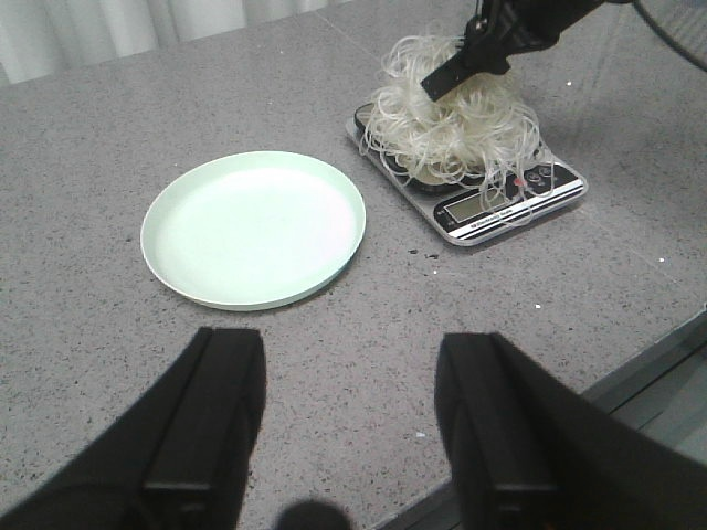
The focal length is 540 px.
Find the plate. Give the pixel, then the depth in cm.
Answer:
(253, 226), 46.0 cm

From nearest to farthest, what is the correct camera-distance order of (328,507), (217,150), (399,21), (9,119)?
(328,507) < (217,150) < (9,119) < (399,21)

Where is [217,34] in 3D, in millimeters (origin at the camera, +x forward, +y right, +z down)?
(741, -187, -280)

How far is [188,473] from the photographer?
0.246ft

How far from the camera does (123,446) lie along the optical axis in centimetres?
7.7

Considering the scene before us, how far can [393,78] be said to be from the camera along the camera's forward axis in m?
0.49

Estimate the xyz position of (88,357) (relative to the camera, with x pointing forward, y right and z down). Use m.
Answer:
(0.380, -0.185, 0.081)

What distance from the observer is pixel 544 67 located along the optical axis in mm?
661

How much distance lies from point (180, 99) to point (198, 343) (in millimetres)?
574

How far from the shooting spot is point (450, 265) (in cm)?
43.6

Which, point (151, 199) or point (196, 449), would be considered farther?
point (151, 199)

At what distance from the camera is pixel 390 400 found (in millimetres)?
353

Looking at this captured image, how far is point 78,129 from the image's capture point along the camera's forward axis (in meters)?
0.58

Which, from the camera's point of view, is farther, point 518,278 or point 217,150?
point 217,150

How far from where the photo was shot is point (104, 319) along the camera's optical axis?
402 millimetres

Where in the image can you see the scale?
(508, 198)

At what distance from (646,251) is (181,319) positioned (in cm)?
37.1

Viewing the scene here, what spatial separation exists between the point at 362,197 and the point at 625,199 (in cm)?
23.6

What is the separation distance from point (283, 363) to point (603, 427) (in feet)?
1.03
